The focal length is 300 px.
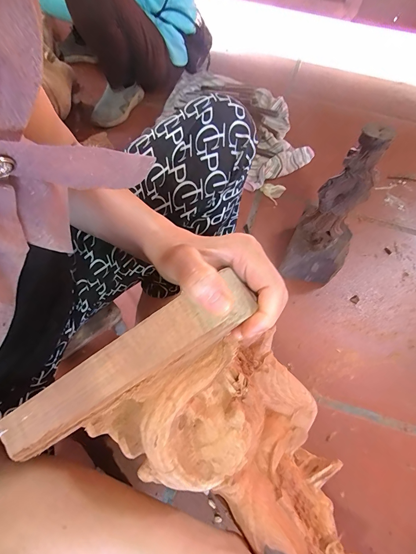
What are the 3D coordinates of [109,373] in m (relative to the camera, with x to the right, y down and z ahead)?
(-0.070, 0.068, 0.210)

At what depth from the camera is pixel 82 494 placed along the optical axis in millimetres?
250

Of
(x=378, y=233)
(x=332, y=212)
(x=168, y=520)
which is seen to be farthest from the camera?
(x=378, y=233)

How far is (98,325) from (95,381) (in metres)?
0.347

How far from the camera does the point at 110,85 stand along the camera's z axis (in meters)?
0.891

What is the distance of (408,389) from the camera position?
2.043 feet

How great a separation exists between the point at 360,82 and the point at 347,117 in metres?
0.147

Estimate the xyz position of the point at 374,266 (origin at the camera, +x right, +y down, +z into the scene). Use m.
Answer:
(0.427, -0.026, 0.764)

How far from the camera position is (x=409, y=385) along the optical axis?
626 mm

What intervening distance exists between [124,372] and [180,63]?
1047 mm

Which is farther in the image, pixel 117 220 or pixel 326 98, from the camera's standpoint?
pixel 326 98

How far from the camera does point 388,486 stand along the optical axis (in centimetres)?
54.3

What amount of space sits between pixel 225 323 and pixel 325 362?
526mm

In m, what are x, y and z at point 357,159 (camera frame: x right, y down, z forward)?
(0.244, -0.192, 0.487)

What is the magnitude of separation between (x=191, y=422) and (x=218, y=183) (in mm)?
290

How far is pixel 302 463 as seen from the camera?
0.441m

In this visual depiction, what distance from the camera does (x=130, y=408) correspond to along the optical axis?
27.3 centimetres

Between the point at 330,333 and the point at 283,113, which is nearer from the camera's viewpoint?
the point at 330,333

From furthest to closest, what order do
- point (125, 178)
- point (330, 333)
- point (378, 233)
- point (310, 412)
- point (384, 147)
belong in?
1. point (378, 233)
2. point (330, 333)
3. point (384, 147)
4. point (310, 412)
5. point (125, 178)

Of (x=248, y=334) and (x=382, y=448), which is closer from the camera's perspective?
(x=248, y=334)

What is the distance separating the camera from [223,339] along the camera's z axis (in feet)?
0.872

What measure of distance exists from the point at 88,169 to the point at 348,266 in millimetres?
709

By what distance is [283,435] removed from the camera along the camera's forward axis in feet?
1.160
